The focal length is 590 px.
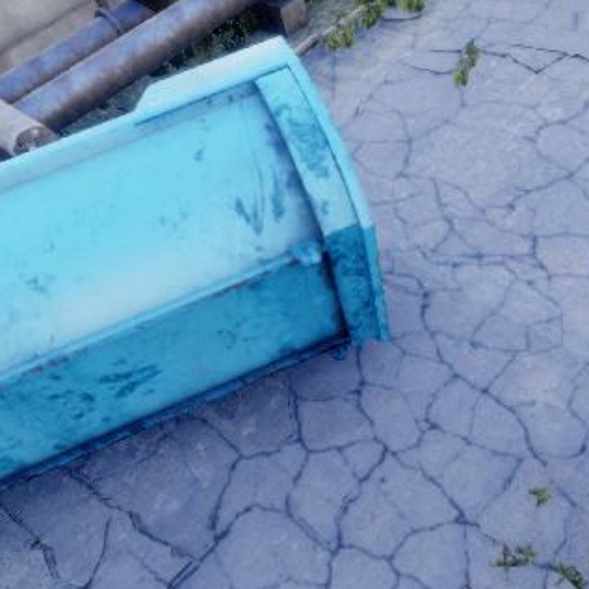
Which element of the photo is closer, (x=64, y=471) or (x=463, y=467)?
(x=463, y=467)

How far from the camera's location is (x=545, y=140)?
7521 millimetres

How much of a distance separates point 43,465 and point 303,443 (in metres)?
2.33

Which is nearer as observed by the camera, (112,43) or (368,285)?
(368,285)

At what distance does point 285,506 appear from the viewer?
17.4 feet

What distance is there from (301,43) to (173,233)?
22.8 feet

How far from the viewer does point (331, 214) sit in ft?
14.0

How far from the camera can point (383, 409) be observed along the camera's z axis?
5.66m

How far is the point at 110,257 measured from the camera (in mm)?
4308

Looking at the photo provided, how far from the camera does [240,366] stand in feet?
17.5

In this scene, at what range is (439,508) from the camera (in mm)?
4932

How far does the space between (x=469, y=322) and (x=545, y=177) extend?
7.73ft

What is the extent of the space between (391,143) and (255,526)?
534 centimetres

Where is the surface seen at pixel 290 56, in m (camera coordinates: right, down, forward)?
(0.00, -1.76, 4.57)

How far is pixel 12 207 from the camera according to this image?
4439 mm

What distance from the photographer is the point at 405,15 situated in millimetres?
10091

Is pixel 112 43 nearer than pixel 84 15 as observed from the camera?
Yes

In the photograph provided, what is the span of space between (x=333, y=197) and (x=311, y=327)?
142 cm

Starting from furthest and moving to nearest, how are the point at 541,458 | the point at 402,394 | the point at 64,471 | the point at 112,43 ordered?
1. the point at 112,43
2. the point at 64,471
3. the point at 402,394
4. the point at 541,458

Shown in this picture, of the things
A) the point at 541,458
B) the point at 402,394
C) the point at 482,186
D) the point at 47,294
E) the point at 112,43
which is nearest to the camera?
the point at 47,294

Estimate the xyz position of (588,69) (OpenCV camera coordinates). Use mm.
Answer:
(4133, -3124, 8222)

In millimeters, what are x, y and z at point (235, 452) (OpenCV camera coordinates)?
(-557, 1551, 5762)

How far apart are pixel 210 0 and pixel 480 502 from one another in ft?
26.8
